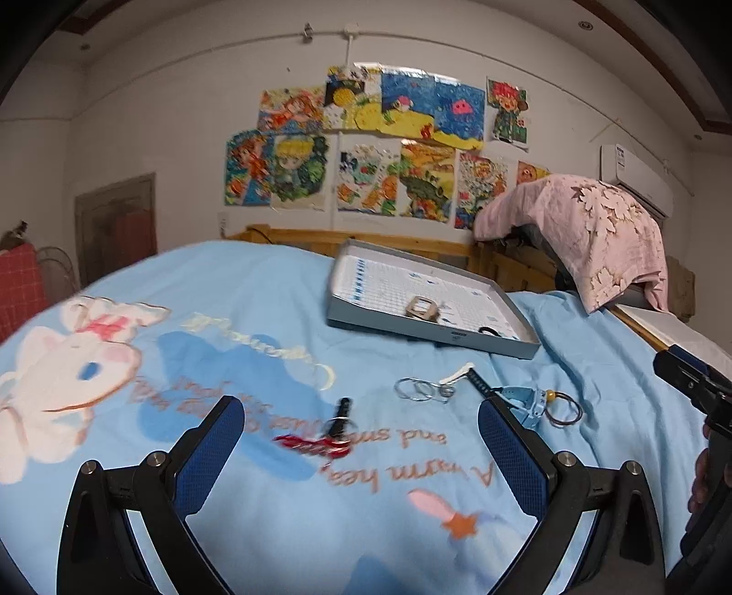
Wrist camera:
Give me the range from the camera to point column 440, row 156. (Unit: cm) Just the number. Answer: 108.4
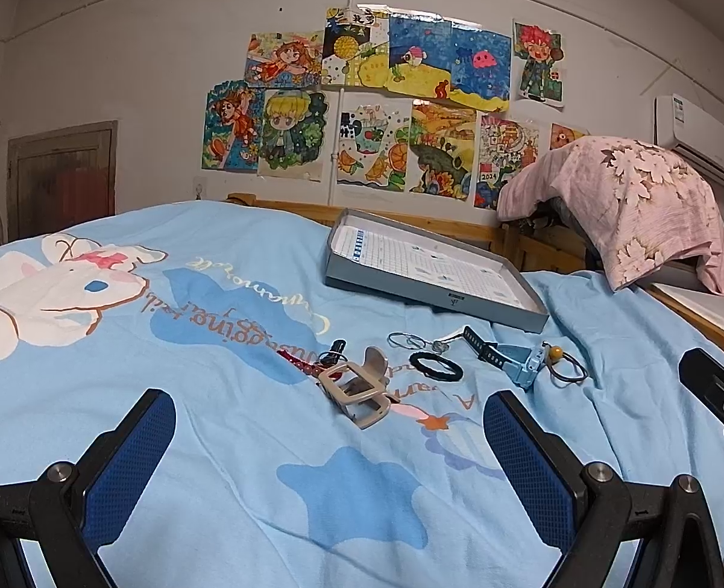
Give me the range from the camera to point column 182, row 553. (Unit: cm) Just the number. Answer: 13.1
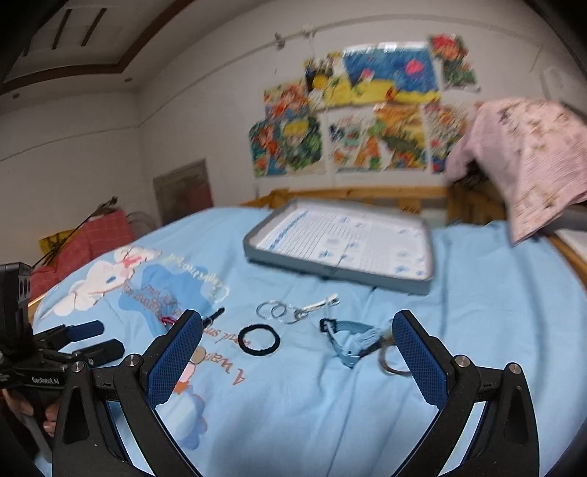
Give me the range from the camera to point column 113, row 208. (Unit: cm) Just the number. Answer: 175.0
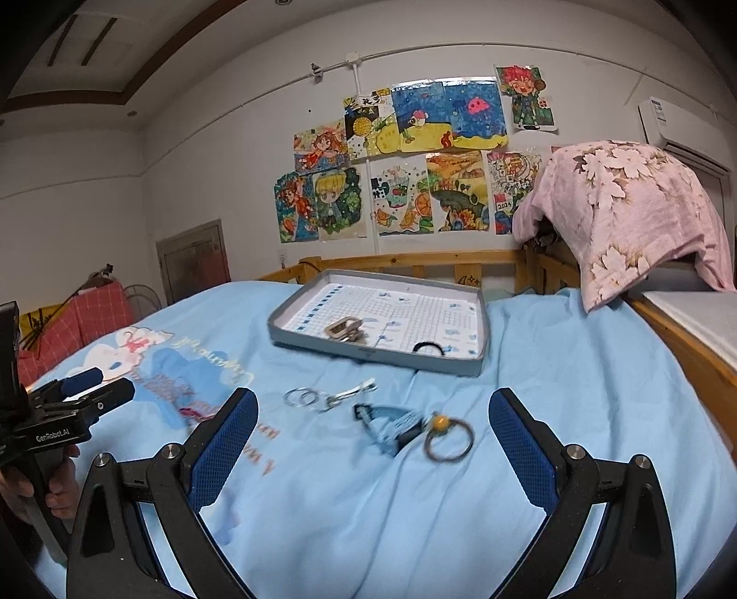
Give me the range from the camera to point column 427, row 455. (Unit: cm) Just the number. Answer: 24.4
